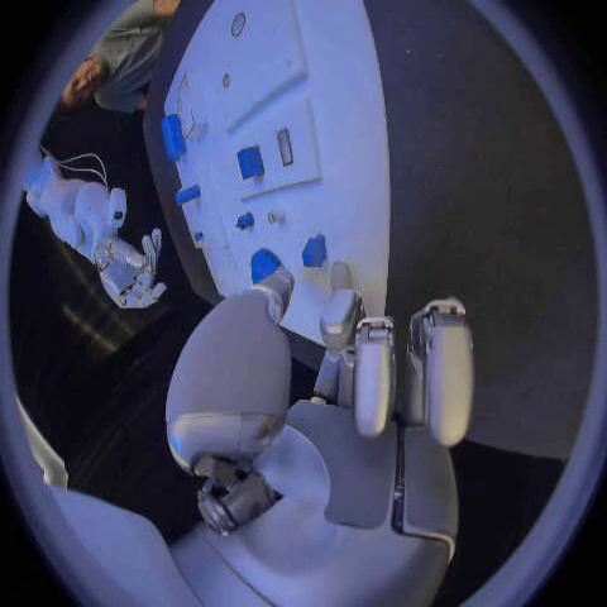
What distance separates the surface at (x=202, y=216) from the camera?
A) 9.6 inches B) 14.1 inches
A
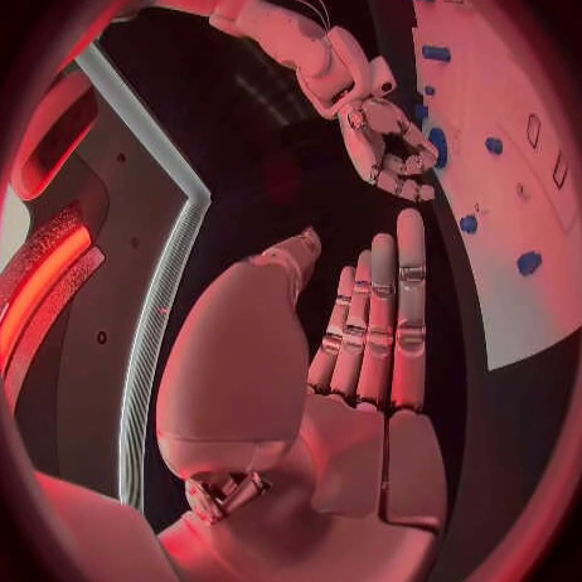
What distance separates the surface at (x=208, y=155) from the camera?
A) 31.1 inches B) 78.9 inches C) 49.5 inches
C
